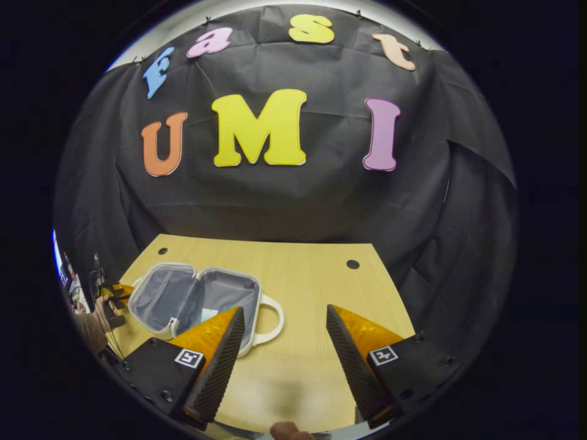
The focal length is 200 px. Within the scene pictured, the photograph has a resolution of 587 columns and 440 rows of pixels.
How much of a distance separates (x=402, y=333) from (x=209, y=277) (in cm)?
63.6

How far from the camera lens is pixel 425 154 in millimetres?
688

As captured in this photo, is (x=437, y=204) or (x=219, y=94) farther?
(x=437, y=204)

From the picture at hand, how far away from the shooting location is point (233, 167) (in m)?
0.714

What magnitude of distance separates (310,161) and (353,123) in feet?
0.735

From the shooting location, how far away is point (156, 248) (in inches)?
29.52

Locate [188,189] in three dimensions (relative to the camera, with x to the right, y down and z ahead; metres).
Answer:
(-0.431, -0.153, 0.745)

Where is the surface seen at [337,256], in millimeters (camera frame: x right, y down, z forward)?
(183, 167, 794)

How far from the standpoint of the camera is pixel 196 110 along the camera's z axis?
2.011 ft

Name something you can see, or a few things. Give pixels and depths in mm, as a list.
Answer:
- light wooden desk (315,342): 429 mm
- open white suitcase (199,299): 481 mm

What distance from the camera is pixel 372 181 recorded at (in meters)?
0.725

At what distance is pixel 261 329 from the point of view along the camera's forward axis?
1.512ft

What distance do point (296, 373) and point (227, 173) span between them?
766 mm

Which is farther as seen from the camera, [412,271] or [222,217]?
[412,271]

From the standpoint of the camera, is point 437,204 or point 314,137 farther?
point 437,204

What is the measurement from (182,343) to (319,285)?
60.4cm

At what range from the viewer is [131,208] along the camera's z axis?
786 millimetres

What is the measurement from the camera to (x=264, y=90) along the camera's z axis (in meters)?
0.566
